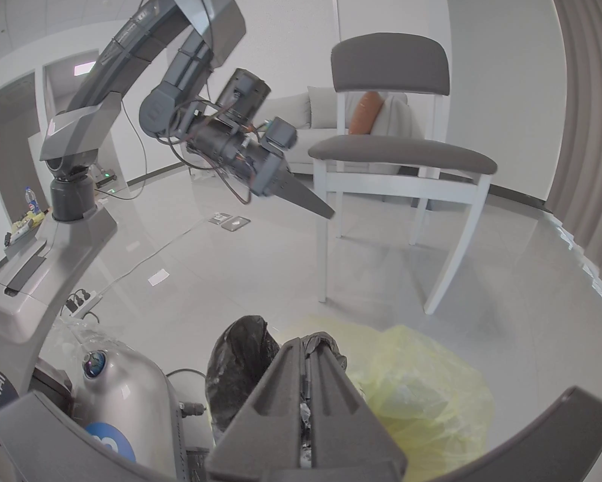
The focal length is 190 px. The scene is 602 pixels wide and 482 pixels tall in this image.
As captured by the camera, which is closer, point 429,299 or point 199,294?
point 429,299

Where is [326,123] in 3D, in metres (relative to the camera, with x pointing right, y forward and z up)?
(0.223, 1.552, 1.034)

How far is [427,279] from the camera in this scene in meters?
0.618

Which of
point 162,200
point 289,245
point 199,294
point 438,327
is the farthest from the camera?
point 162,200

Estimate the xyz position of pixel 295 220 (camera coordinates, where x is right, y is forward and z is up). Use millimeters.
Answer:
(-32, 1059, 113)

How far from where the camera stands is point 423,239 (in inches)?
32.09

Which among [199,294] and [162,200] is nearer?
[199,294]

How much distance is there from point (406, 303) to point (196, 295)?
712 millimetres

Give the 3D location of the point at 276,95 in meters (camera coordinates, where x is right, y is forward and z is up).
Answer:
(-0.298, 2.024, 1.757)

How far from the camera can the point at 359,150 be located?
320 millimetres

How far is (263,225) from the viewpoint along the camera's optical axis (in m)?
1.036

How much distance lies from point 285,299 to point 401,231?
65.2cm

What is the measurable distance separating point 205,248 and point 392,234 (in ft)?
2.940

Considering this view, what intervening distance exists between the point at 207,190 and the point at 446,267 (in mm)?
1841

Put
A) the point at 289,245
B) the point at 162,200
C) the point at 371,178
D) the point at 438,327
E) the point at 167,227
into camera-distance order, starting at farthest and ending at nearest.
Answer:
the point at 162,200
the point at 167,227
the point at 289,245
the point at 438,327
the point at 371,178

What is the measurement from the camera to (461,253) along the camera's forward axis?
0.374m

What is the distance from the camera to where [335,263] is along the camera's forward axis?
0.737 metres

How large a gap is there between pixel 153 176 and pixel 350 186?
3.635 meters

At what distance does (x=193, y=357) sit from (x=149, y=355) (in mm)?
157

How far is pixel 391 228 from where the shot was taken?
0.920 meters

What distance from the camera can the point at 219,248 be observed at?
2.875ft

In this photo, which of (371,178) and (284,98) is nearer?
(371,178)

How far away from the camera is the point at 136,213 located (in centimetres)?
139.6
